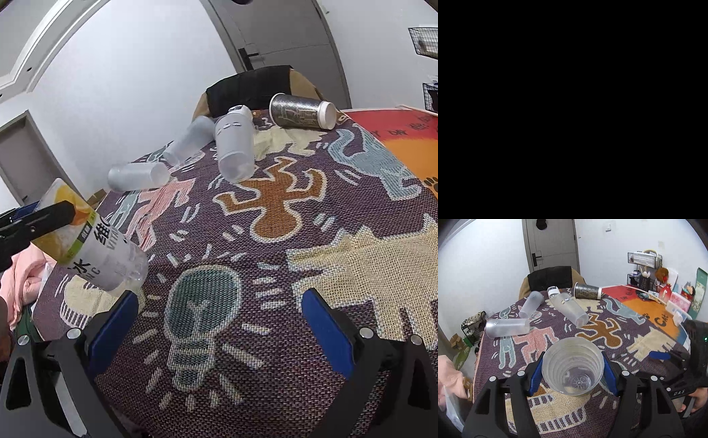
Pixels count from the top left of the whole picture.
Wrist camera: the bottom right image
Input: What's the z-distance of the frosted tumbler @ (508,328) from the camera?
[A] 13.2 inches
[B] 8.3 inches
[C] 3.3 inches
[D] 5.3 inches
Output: [A]
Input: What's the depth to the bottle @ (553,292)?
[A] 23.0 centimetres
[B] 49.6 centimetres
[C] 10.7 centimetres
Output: [B]
